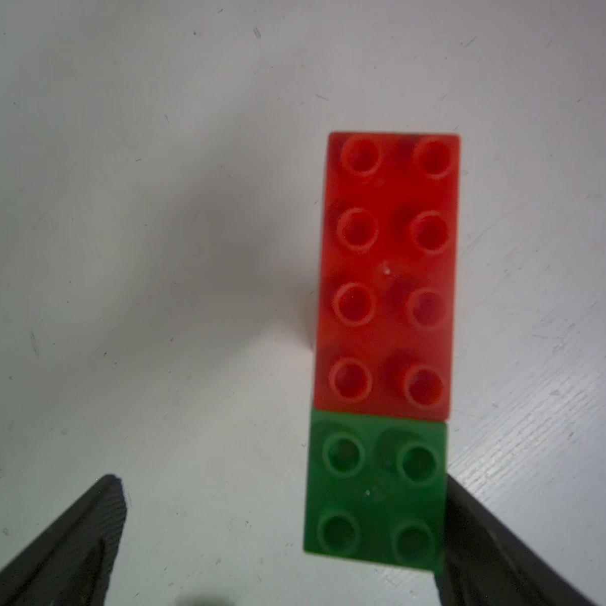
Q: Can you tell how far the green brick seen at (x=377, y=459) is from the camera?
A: 0.075 m
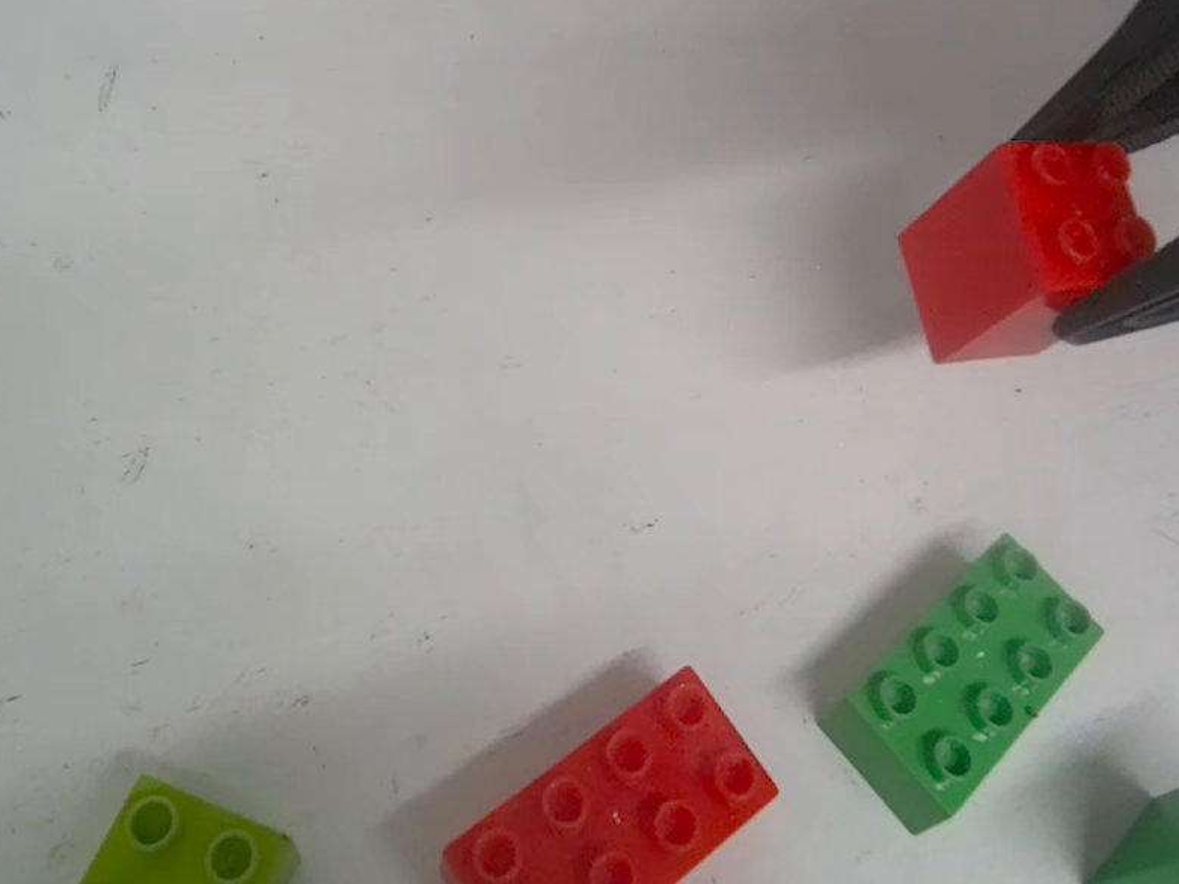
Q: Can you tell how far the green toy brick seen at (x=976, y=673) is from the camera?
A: 0.231 m
